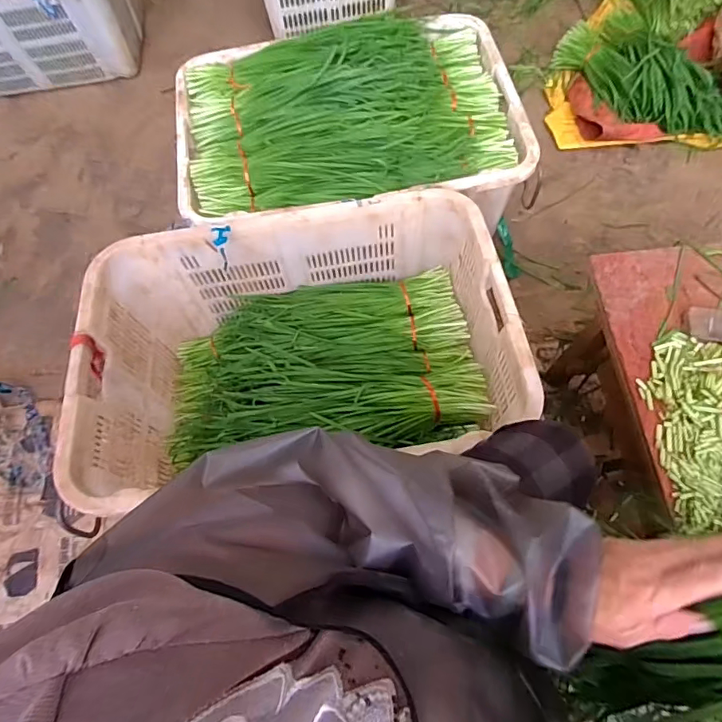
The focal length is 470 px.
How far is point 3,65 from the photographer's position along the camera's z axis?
1502 millimetres

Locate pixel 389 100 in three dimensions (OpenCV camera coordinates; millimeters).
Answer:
(55, -507, 922)

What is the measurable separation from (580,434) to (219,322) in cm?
80.9

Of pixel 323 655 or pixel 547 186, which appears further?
pixel 547 186

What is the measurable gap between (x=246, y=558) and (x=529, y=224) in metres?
1.257

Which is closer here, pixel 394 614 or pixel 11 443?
pixel 394 614

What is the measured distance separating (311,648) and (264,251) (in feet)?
2.410

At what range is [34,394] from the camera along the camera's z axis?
1.117m

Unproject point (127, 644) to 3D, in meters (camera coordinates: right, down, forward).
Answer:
(-0.092, 0.111, 0.186)

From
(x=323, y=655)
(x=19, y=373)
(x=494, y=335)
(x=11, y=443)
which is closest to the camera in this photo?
(x=323, y=655)

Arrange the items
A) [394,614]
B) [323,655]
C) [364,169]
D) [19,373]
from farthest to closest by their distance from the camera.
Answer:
[19,373] → [364,169] → [394,614] → [323,655]

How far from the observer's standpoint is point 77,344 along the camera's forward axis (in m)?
0.748

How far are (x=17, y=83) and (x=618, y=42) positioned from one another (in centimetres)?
192.1

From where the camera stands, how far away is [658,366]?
2.198 feet

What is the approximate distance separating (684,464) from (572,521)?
0.331 meters

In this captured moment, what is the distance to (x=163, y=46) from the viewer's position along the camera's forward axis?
161.5 cm

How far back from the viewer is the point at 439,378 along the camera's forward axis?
837mm

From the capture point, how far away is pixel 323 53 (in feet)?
3.272

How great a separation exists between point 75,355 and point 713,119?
65.92 inches

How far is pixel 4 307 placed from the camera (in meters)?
1.265

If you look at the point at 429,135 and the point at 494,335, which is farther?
the point at 429,135

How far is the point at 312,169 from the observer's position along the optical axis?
2.967 feet

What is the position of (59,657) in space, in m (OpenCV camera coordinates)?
(-0.112, 0.110, 0.176)
